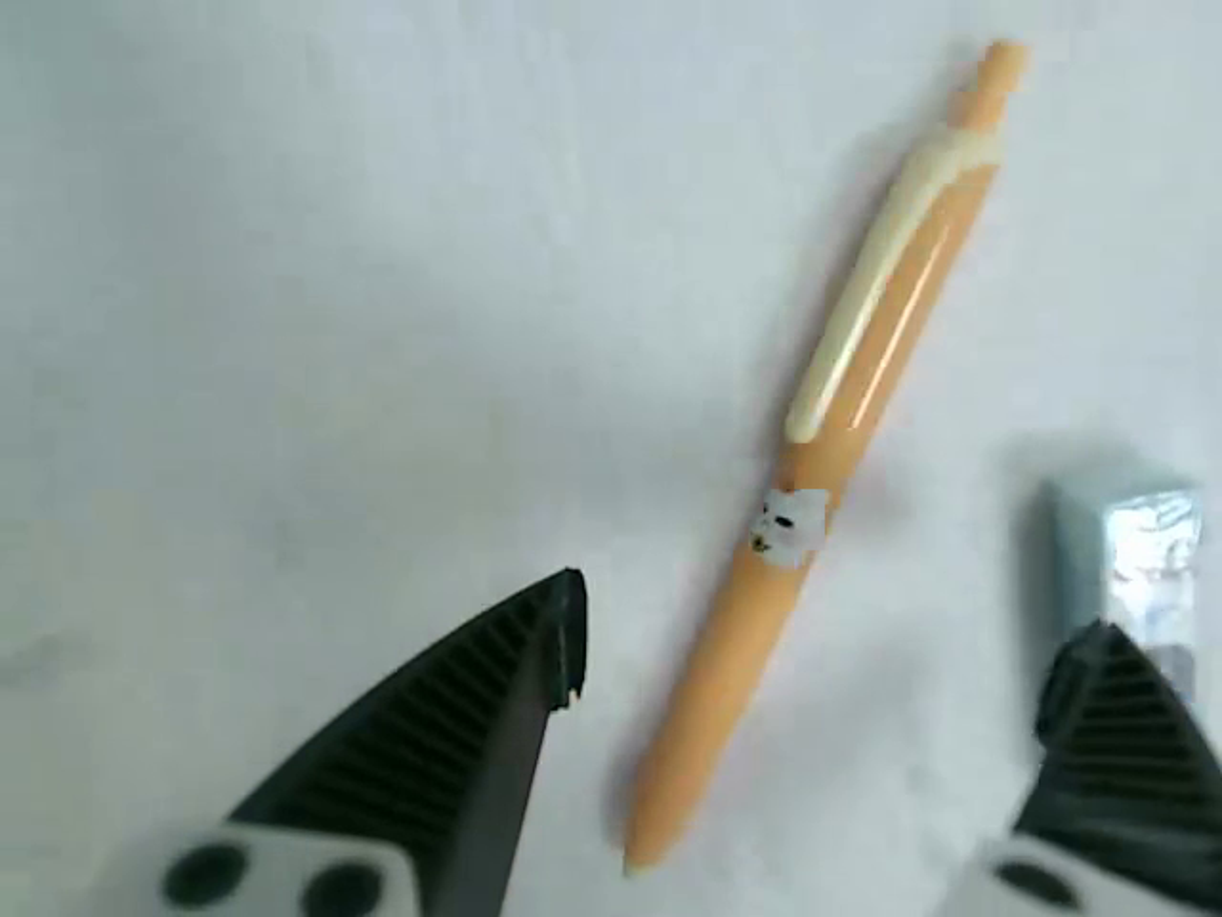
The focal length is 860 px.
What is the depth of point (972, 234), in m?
0.14
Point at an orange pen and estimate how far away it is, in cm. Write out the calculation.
Position in the image: (839, 438)
Edges: (624, 861), (1006, 42)
Size in the image = √((1006 - 624)² + (861 - 42)²) = 904 px
Physical size ≈ 16.6 cm
Depth = focal length · physical size / size in the image = 860 · 16.6 / 904 = 15.8 cm
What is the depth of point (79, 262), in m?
0.14
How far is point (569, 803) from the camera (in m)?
0.18
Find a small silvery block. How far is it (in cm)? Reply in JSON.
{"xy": [1127, 547], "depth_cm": 14.8}
